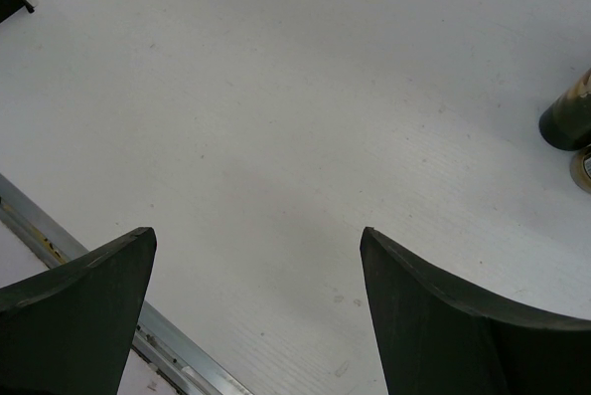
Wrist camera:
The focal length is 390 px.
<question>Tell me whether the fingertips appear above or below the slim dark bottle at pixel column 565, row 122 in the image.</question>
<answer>In the image, the fingertips are below the slim dark bottle at pixel column 565, row 122.</answer>
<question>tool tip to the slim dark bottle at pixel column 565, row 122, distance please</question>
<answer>27.5 centimetres away.</answer>
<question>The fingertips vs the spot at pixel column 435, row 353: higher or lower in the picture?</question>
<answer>In the picture, the fingertips appear higher than the spot at pixel column 435, row 353.</answer>
